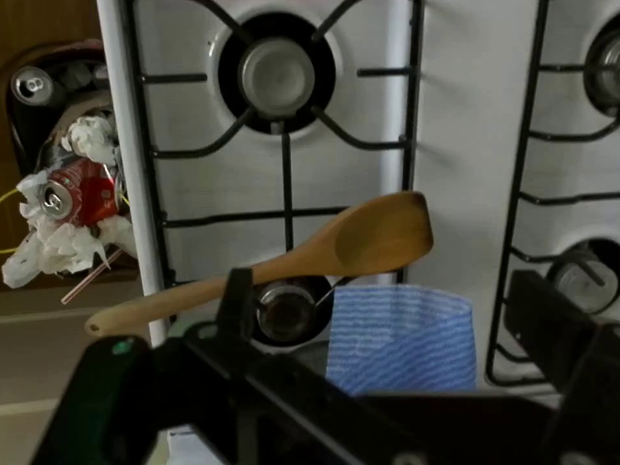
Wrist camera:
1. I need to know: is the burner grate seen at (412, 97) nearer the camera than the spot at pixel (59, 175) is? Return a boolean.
true
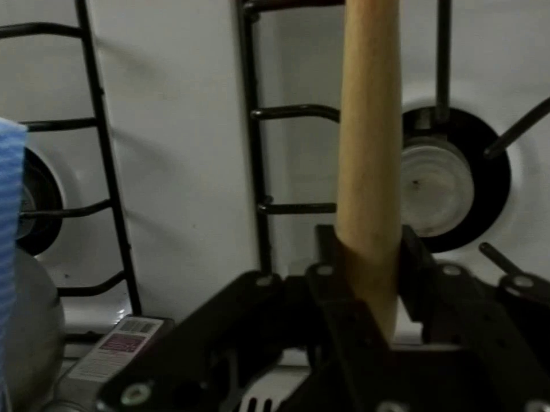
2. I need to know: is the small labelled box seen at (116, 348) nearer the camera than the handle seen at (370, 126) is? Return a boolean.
false
